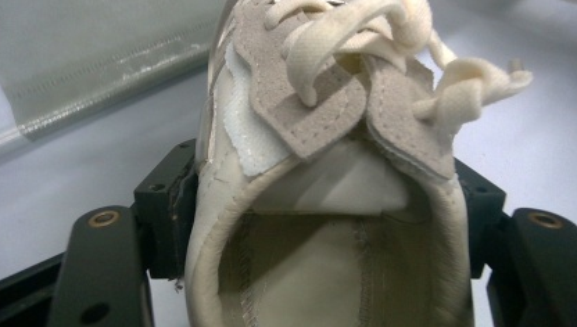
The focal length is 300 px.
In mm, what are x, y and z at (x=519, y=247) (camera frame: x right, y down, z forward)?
(47, 17, 61)

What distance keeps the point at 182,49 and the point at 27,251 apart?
126 mm

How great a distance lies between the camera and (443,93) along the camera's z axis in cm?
6.1

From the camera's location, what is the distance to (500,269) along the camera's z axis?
67mm

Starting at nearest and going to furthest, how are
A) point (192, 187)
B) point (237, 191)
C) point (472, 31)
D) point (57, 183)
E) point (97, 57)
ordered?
point (237, 191) → point (192, 187) → point (57, 183) → point (97, 57) → point (472, 31)

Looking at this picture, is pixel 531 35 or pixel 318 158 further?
pixel 531 35

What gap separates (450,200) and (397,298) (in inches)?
1.32

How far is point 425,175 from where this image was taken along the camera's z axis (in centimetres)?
6.2

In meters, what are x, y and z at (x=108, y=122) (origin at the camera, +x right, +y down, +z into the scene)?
(-0.094, -0.021, 0.156)

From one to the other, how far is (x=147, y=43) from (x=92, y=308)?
0.163 metres

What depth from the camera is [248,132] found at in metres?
0.064

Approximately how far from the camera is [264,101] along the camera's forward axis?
0.209ft

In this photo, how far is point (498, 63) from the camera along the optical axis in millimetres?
227

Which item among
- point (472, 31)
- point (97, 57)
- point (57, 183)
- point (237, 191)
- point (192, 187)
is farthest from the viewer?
point (472, 31)

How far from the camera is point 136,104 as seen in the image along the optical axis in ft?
0.531

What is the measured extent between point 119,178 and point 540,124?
0.274 m

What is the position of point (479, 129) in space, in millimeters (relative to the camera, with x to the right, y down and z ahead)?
(128, -23, 202)

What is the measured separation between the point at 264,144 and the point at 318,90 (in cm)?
1.6

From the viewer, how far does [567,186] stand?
0.200 metres

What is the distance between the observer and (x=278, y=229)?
0.091 meters

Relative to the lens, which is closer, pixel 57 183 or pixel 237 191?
pixel 237 191

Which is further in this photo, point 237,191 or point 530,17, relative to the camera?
point 530,17

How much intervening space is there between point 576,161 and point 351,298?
222 mm
